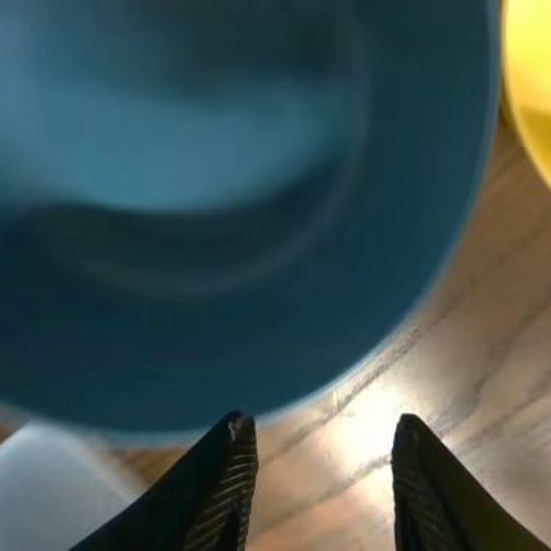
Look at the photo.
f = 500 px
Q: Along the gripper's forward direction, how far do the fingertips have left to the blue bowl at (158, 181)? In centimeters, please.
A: Close to 9.8 cm.
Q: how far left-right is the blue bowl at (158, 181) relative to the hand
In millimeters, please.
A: Probably 56 mm left.
